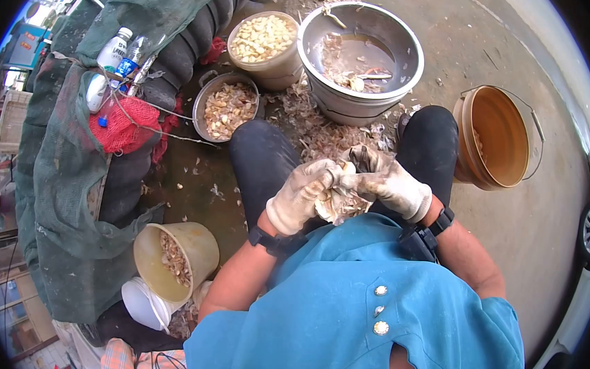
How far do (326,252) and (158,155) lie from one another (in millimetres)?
942

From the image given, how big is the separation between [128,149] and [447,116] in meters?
0.732

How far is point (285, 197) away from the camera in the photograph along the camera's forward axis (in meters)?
0.297

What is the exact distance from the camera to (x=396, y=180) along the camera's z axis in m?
0.258

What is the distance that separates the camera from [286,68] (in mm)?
663

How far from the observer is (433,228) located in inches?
10.08

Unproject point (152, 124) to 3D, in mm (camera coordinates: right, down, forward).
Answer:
(-334, -146, 404)

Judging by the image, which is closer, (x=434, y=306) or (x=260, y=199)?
(x=434, y=306)

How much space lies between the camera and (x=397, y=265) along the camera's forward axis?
240 mm

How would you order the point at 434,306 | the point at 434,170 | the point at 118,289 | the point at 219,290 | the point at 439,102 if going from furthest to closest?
the point at 439,102
the point at 118,289
the point at 434,170
the point at 219,290
the point at 434,306

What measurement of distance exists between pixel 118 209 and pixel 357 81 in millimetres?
847

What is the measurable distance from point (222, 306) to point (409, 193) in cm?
32.3

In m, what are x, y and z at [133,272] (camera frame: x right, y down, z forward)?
(-0.672, 0.358, 0.633)

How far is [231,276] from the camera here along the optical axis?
297mm

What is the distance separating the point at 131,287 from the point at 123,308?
150mm

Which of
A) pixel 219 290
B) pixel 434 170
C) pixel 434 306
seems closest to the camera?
pixel 434 306

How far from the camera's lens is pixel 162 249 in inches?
30.68

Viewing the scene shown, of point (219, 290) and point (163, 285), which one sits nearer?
point (219, 290)

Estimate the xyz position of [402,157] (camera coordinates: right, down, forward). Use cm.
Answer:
(23.1, -5.9, 41.5)

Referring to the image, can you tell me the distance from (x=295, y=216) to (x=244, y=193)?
16.0 centimetres

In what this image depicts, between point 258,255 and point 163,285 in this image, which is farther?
point 163,285

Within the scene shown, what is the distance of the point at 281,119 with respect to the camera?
2.745ft

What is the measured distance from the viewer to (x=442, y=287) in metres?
0.182
